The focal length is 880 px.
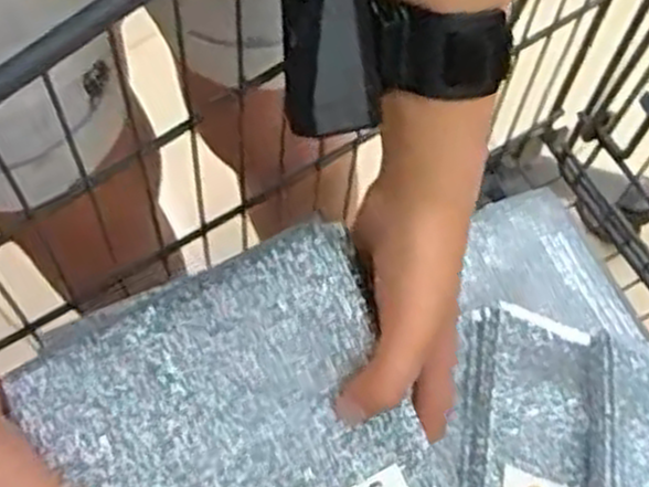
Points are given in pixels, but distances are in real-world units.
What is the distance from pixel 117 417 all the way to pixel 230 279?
0.070 meters

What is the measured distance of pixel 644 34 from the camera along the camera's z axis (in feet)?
1.924

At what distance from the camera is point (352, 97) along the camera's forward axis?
0.336 meters

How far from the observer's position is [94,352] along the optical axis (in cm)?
39.0

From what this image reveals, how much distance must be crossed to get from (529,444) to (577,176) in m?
0.258

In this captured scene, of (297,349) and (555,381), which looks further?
(555,381)

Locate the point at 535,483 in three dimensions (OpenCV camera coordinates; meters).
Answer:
(0.121, 0.137, 0.506)

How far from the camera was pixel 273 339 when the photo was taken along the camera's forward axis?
1.241 ft

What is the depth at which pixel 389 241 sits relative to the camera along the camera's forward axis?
380 mm

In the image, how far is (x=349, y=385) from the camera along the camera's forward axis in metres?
0.375

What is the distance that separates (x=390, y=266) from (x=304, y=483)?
0.093m

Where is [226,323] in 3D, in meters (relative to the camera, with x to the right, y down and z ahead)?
(-0.039, 0.032, 0.382)

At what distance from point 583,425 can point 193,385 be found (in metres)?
0.260

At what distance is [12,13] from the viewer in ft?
1.526

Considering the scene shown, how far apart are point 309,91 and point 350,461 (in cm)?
15.2

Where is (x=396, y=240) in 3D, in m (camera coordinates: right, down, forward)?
(0.031, -0.002, 0.377)

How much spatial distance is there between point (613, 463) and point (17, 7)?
405 millimetres

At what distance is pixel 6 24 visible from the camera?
468 mm

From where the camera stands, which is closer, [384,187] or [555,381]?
[384,187]

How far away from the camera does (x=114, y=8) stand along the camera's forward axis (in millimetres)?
374
